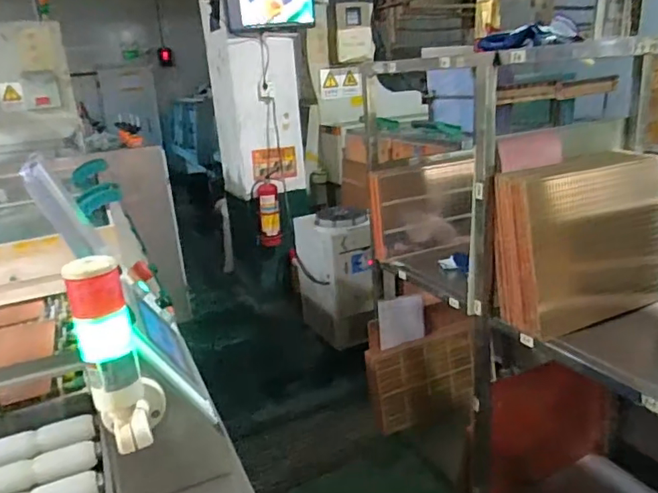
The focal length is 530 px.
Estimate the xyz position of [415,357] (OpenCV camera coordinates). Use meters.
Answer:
(0.360, 0.464, 2.234)

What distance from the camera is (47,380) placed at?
1.040m

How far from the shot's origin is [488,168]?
55.56 inches

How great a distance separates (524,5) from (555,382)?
4.340ft

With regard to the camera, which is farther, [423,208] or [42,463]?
[423,208]

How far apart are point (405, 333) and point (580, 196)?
3.100 feet

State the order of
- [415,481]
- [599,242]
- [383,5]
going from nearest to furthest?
[599,242] → [383,5] → [415,481]

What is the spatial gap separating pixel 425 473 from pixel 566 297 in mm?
1008

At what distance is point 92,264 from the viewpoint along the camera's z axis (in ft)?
1.693

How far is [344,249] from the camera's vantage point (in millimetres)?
2849

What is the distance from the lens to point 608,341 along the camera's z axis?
5.214 feet

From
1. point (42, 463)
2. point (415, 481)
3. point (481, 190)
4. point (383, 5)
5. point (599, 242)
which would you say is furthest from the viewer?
point (415, 481)

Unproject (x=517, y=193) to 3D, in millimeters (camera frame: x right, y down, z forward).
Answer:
(477, -135, 1350)

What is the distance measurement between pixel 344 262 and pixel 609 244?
149.3 centimetres

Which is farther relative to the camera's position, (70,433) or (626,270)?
(626,270)

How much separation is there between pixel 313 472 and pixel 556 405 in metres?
1.160

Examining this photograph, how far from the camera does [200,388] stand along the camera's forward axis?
2.399 ft

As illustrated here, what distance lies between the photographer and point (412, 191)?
2545 millimetres

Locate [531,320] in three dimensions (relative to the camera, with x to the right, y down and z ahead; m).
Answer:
(0.527, 0.193, 1.389)

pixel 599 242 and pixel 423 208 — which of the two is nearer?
pixel 599 242

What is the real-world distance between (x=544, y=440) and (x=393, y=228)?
115.0cm

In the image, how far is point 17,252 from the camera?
1446 millimetres

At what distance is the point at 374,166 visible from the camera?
79.66 inches
